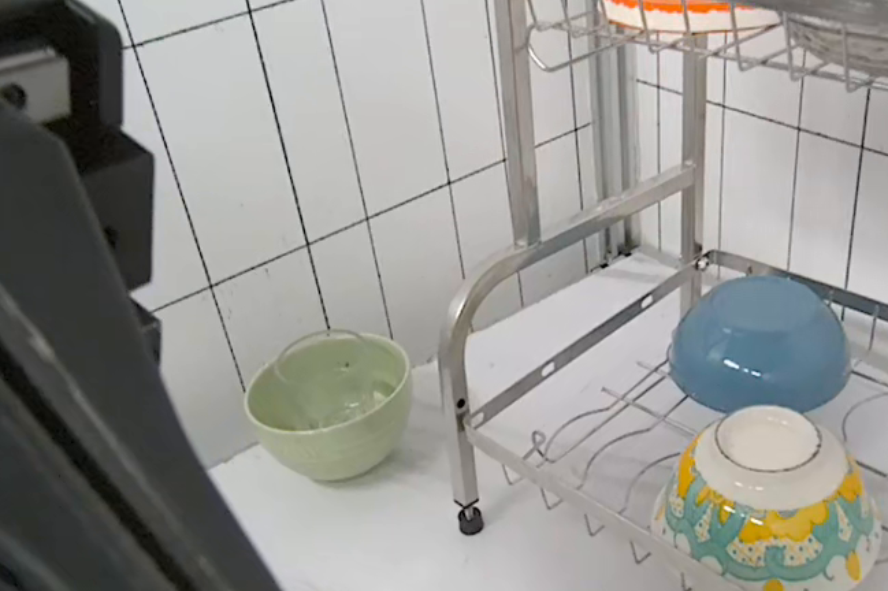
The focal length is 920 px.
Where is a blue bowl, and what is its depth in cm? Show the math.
Position in the image: (758, 345)
Opposite edges: (673, 346), (845, 340)
Span in the image = sqrt((845 - 673)^2 + (346 - 340)^2) = 172 px
True span: about 10.4 cm
Distance from the camera = focal length * true span / span in the image = 920 * 10.4 / 172 = 55.6 cm
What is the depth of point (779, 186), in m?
0.737
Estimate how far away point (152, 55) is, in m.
0.598
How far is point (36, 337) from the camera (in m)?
0.107
